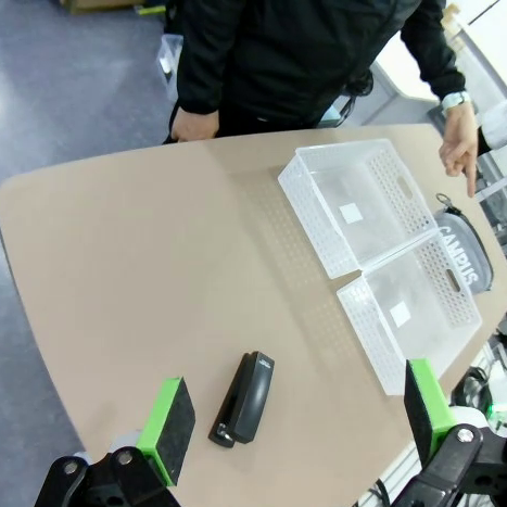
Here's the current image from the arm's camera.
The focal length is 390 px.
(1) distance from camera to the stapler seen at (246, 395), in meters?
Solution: 0.427m.
